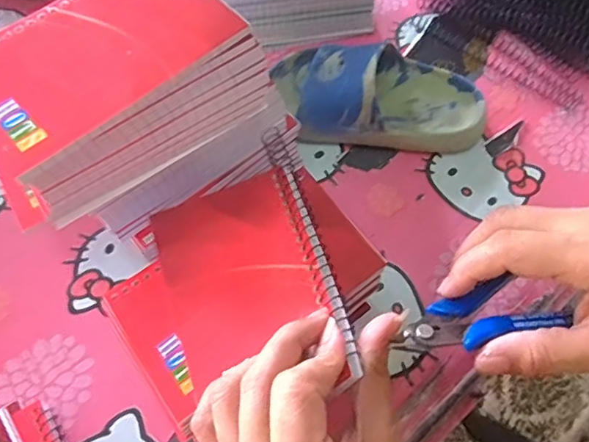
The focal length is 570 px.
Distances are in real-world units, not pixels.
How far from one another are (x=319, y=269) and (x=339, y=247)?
1.32 inches

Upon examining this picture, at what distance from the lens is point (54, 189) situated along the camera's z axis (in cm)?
29.4

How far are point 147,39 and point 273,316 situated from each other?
0.153 metres

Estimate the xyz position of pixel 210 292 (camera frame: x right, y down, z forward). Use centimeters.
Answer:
(-4.2, 3.6, 30.5)

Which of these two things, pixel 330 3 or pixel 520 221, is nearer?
pixel 520 221

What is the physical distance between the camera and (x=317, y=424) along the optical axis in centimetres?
22.4

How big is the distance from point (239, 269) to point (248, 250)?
11 millimetres

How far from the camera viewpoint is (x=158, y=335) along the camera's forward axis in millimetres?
305

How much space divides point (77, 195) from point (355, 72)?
8.41 inches

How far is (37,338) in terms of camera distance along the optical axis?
0.407m

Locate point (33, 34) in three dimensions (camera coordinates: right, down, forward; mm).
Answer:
(-129, -95, 292)

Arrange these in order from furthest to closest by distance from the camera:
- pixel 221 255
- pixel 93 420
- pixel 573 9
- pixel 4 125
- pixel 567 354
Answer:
pixel 573 9 → pixel 93 420 → pixel 221 255 → pixel 4 125 → pixel 567 354

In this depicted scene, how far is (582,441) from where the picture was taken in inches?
18.44

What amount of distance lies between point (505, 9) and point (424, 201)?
0.654 feet

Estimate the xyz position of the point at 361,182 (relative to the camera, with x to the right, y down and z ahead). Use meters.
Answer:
(0.053, -0.031, 0.433)

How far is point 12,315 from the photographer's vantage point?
41.5cm

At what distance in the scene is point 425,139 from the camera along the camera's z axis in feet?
1.395

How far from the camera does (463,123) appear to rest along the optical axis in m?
0.424

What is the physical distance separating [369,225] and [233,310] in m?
0.153

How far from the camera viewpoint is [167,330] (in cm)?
30.5

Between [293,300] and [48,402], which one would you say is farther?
[48,402]

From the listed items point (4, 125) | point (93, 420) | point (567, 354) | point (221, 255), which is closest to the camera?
point (567, 354)

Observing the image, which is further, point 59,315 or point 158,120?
point 59,315
